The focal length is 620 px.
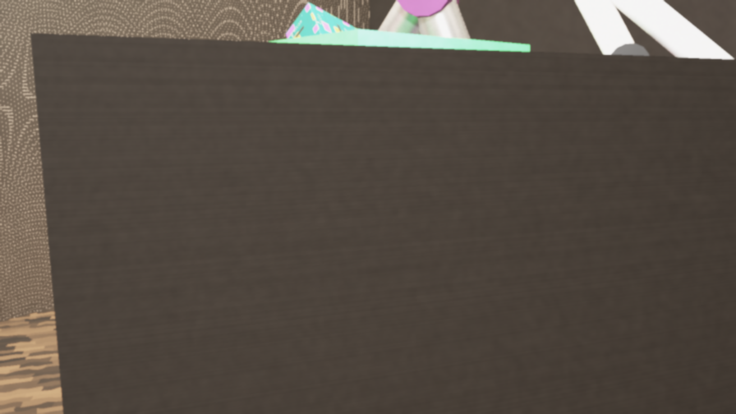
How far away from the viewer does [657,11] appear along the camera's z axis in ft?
2.925

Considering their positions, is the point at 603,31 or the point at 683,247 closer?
the point at 683,247

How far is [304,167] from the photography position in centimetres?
39.4

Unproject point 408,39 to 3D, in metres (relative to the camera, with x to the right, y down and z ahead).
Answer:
(0.048, -0.195, 0.720)

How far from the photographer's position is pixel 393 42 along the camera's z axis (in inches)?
27.85

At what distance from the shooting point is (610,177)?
479mm

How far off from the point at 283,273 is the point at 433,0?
85.2cm

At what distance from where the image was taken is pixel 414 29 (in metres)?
1.181

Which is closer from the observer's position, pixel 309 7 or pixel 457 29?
pixel 309 7

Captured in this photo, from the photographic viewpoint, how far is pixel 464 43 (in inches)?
30.61

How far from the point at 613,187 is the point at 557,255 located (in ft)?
0.231

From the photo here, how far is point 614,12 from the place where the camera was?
3.029 ft

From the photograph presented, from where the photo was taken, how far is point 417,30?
118.6cm

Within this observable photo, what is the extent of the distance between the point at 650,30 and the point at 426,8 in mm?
393

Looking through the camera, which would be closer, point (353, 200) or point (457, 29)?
point (353, 200)

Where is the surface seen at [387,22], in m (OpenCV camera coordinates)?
(0.038, -0.359, 1.200)

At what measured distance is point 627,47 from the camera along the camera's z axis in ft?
2.985

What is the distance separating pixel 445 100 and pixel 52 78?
240 millimetres

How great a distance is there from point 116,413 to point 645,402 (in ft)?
1.394

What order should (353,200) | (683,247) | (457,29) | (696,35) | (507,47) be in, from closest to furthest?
(353,200) < (683,247) < (507,47) < (696,35) < (457,29)

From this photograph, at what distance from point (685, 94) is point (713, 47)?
18.71 inches

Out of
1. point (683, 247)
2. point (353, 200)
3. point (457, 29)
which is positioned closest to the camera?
point (353, 200)

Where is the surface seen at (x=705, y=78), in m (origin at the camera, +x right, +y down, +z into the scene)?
(0.271, -0.103, 0.495)
